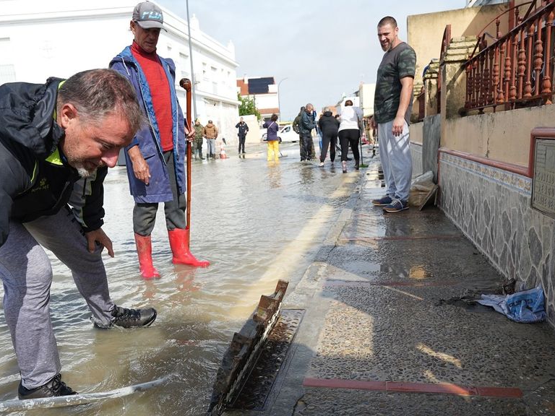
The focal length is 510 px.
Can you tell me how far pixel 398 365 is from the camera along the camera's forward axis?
7.69 ft

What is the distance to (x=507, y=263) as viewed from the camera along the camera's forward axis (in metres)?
3.47

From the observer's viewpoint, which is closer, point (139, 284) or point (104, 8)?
point (139, 284)

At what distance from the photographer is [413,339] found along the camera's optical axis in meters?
2.60

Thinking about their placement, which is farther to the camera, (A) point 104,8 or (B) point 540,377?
(A) point 104,8

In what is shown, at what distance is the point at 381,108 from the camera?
6023mm

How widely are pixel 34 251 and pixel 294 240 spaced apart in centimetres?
321

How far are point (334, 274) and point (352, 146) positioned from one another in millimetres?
9114

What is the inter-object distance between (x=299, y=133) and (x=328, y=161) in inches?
54.5

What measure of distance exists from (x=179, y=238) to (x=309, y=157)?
532 inches

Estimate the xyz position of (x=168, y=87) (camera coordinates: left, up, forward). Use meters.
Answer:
(0.88, 0.96, 4.05)

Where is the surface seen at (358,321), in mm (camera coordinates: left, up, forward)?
(-450, -629, 2867)

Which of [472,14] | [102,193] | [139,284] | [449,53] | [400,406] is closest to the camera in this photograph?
[400,406]

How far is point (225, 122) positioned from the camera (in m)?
45.4

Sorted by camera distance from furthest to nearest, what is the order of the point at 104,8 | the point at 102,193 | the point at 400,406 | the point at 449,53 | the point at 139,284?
the point at 104,8, the point at 449,53, the point at 139,284, the point at 102,193, the point at 400,406

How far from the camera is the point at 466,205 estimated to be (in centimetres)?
479

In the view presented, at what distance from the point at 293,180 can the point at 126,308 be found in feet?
26.2

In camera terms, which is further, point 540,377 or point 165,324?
point 165,324

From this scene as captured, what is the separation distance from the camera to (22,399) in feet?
7.36

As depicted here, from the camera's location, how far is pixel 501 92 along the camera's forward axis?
402cm

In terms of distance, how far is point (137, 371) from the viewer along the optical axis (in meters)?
2.52

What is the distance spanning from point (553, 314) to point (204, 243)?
3.43 meters

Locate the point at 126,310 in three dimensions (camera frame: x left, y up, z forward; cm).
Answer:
(92, -62, 306)
